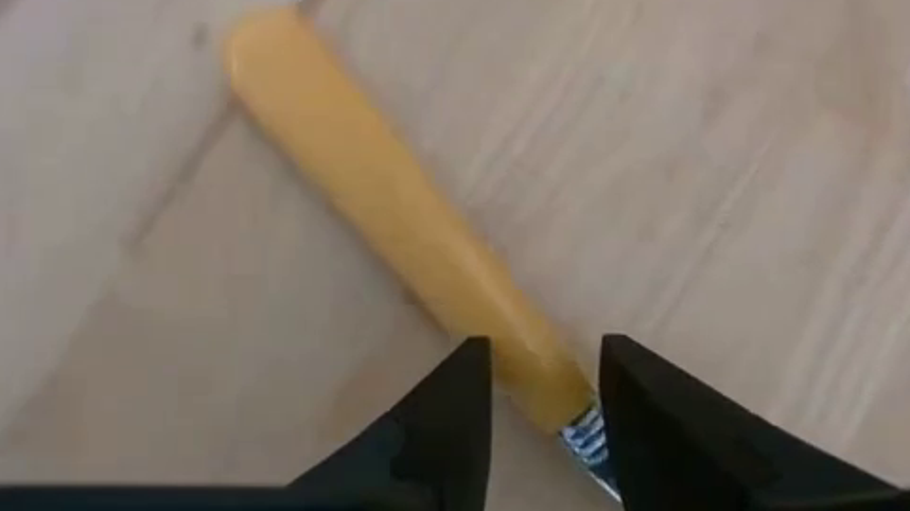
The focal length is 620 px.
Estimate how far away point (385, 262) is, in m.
0.107
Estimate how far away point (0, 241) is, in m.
0.109
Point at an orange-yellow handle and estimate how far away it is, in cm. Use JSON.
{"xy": [528, 362], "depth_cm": 10.4}
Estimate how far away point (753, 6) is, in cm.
12.8
